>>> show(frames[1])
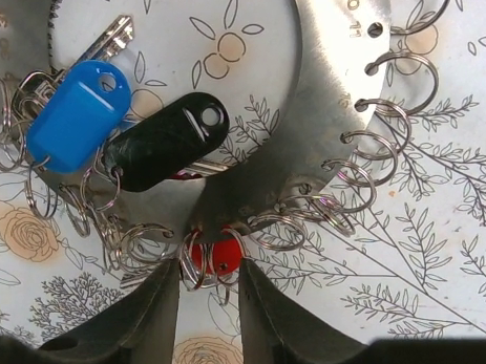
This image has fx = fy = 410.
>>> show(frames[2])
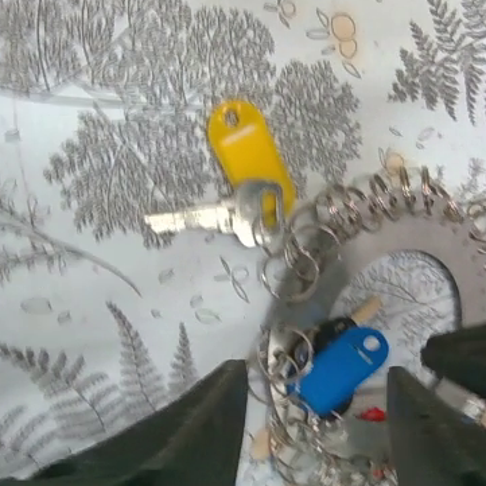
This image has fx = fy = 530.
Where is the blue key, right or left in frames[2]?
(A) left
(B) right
(B)
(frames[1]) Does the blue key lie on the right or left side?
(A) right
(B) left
(B)
